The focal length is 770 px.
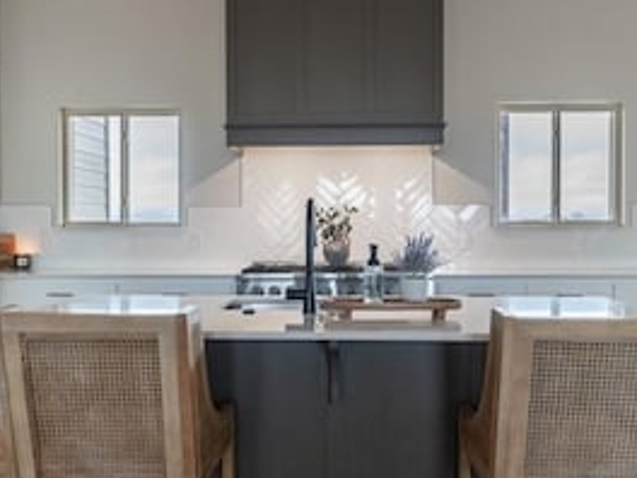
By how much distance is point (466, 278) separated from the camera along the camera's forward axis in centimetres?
453

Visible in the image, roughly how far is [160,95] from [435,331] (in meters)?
3.46

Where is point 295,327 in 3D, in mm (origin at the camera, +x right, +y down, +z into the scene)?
(-67, 266, 2309)

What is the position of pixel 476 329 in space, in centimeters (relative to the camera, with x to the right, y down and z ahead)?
(47, 27, 225)

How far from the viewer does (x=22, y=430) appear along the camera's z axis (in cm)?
186

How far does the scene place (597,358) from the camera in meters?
1.76

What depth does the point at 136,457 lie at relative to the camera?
6.10 ft

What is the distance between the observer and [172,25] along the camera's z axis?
511 centimetres

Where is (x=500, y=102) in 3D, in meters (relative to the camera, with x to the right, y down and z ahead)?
(1.19, -0.89, 4.97)

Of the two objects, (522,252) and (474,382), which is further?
(522,252)

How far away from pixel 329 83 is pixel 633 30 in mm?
2094

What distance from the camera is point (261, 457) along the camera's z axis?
93.1 inches

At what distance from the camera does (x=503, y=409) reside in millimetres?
1770

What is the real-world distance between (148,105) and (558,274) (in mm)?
2850

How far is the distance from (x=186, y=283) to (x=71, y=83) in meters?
1.64

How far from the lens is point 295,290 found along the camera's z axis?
439 centimetres

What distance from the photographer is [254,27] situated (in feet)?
14.6

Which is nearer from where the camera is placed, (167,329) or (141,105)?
(167,329)

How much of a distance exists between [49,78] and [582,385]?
4393 mm

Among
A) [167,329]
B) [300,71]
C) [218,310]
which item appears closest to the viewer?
[167,329]

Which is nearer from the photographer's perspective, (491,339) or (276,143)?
(491,339)

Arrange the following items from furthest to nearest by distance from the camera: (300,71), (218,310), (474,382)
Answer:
(300,71), (218,310), (474,382)

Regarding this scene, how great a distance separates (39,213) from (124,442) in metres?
3.69
